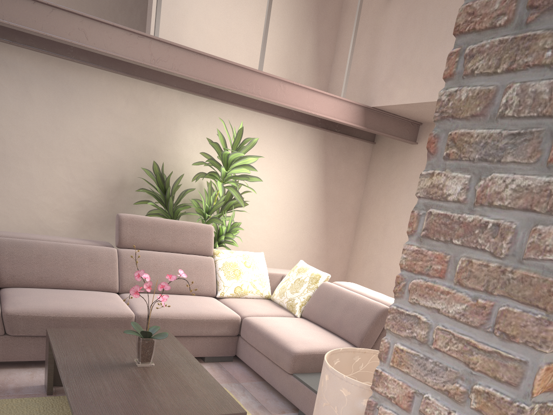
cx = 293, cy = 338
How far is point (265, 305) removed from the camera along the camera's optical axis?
407 cm

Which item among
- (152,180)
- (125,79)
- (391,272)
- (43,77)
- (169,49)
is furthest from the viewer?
(391,272)

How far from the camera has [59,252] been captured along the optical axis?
3.47 meters

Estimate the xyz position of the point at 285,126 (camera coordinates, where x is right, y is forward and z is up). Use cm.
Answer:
(-8, 509, 221)

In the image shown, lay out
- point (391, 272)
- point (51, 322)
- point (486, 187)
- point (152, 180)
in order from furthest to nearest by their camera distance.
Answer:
1. point (391, 272)
2. point (152, 180)
3. point (51, 322)
4. point (486, 187)

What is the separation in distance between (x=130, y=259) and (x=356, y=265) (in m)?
3.01

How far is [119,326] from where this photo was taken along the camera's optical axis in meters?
3.23

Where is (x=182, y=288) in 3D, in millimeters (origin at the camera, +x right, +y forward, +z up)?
(-888, 3920, 397)

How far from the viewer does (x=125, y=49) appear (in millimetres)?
3549

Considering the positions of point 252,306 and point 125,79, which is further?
point 125,79

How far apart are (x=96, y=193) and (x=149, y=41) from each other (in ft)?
4.54

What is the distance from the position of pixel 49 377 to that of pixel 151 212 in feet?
7.45

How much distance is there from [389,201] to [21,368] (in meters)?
4.06

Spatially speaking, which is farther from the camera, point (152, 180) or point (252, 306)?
point (152, 180)

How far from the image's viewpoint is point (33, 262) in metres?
3.37

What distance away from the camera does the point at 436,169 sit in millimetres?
1035

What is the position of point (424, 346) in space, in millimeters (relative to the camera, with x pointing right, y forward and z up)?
(287, 1066, -18)

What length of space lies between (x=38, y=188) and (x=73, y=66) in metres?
1.03

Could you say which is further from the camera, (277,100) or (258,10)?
(258,10)

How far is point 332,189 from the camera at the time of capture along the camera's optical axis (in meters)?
5.63

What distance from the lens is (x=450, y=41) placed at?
12.8 ft

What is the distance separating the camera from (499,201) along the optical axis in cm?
90

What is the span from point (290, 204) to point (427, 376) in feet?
15.3
